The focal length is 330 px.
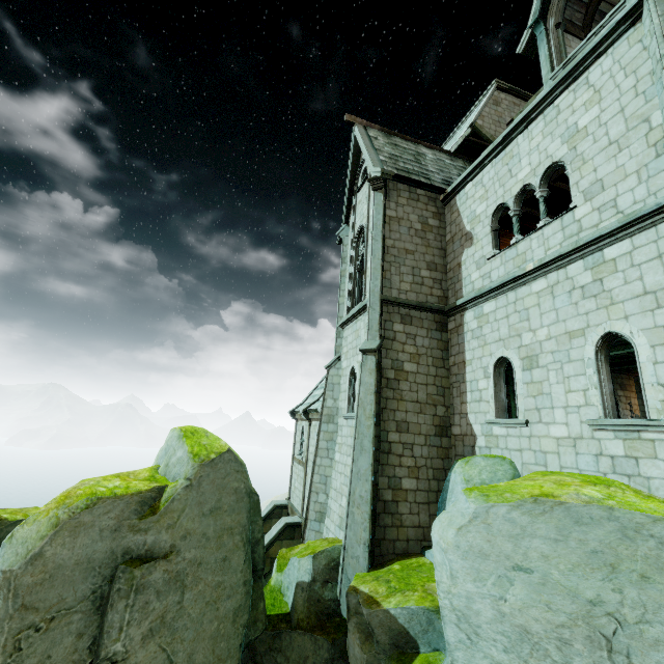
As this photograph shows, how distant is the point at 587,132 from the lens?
8.59 metres

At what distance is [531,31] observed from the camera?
36.6 ft

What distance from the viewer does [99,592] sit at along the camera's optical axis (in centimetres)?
541

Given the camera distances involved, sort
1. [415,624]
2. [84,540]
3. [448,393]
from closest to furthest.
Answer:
[84,540] < [415,624] < [448,393]

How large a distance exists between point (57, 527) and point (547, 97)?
50.2ft

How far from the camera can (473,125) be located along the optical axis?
1670 cm

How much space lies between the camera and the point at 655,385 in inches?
253

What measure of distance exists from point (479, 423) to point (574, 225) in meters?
6.25

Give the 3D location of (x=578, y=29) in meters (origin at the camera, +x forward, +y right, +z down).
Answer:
(11.47, 8.51, -10.45)

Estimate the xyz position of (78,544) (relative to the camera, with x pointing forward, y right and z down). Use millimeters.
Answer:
(5309, -4056, 3393)

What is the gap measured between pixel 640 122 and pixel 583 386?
19.8 ft

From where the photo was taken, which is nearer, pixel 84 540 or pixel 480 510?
pixel 84 540

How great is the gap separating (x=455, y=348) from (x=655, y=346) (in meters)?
6.13

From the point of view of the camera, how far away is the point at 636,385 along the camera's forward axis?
18.8 m

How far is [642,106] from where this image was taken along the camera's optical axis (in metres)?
7.41

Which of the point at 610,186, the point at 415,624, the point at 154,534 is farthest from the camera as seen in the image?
the point at 610,186

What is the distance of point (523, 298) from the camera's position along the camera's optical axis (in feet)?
32.1

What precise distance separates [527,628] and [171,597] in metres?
5.79

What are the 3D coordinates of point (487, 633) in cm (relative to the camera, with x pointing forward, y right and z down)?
(525, 245, 477)

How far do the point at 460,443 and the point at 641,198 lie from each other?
8263 mm

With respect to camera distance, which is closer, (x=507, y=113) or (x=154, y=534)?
(x=154, y=534)

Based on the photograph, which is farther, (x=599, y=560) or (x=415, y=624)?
(x=415, y=624)

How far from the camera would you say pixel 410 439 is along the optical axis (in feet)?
37.4
